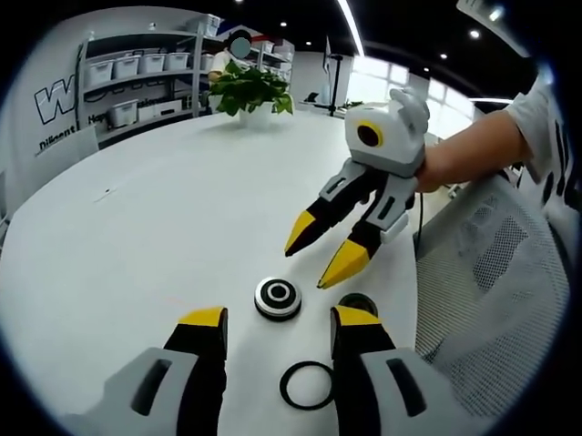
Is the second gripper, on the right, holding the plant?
No, the plant is standing on the table, away from that gripper.
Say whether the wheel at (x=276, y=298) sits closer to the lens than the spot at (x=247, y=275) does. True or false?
True.
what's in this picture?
A white table with a silver-and-black wheel-like part, a thin black ring and another dark round part, with two yellow-tipped grippers around them.
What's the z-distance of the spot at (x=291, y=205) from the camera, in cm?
Around 30.9 cm.
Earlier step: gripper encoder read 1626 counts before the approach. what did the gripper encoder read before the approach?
1626 counts
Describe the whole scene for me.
A white table holds a few small round parts near the camera, with this gripper's yellow-tipped fingers at the bottom and a second similar gripper reaching in from the right on someone's arm. A leafy green plant sits toward the back of the table. Behind it are shelves with white bins, a wall with black lettering and bright windows.
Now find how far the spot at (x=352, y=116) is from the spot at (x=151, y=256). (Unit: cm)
Around 26.7 cm.
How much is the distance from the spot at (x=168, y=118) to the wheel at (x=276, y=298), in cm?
Around 266.6 cm.
